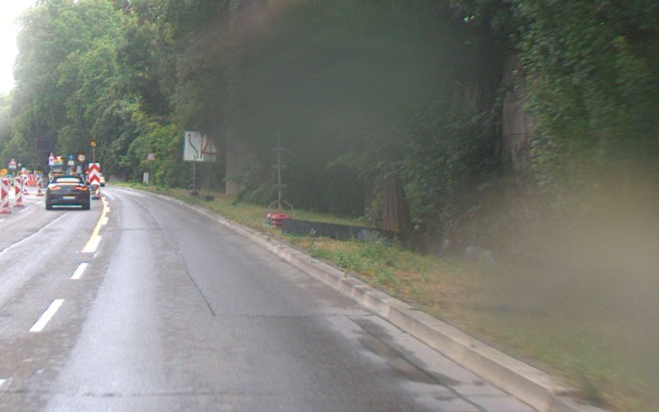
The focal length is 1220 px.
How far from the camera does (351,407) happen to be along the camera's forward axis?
8257mm

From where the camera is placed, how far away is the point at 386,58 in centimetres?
2910

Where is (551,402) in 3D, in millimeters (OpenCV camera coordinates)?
(1488, 1265, 8510)

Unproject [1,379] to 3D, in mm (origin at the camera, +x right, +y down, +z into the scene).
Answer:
(-2467, 1249, 9004)

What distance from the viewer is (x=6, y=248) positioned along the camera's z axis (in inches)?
949

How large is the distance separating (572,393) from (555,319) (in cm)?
339

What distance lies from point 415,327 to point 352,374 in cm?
265

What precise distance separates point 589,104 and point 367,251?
622 cm

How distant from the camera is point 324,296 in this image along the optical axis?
15659 millimetres

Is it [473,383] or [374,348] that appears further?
[374,348]

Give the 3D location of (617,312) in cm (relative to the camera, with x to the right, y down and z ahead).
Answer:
(320, 113, 1411)

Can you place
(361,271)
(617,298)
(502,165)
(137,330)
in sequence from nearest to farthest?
(137,330) < (617,298) < (361,271) < (502,165)

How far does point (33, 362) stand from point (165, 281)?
24.7 feet

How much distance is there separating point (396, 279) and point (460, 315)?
320cm

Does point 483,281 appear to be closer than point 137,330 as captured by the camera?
No

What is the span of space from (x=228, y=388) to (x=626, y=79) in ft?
24.1

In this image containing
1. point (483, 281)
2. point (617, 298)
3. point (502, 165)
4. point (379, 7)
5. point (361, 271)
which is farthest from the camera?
point (502, 165)

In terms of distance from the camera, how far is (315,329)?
39.9 ft

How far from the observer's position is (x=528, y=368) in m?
9.21

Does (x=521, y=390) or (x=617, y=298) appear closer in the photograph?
(x=521, y=390)

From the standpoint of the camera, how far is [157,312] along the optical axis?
13.5 m

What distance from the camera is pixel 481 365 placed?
33.1 ft

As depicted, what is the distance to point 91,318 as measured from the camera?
42.7ft
